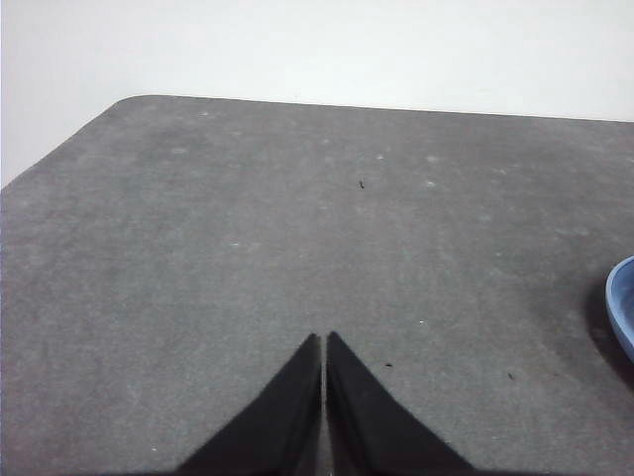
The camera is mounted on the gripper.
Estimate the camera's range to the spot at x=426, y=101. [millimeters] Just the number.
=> 696
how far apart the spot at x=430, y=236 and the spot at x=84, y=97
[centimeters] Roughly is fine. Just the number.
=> 57
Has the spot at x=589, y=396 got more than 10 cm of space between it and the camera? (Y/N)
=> Y
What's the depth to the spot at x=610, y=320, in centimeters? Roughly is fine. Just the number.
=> 29
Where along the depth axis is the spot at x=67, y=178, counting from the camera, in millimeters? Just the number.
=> 441
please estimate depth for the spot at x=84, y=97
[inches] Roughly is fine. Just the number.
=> 27
